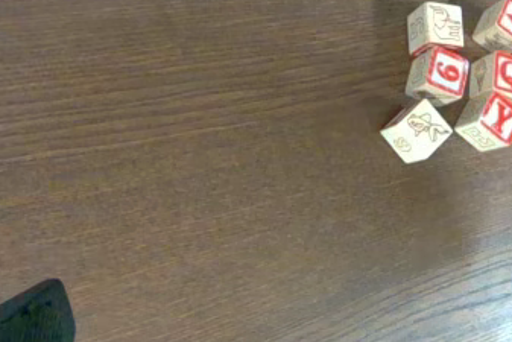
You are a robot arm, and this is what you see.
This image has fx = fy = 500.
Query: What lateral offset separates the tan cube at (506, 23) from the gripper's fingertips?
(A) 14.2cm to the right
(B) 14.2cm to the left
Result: (A)
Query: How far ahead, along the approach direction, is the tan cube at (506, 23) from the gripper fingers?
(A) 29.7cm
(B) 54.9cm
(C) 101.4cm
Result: (A)
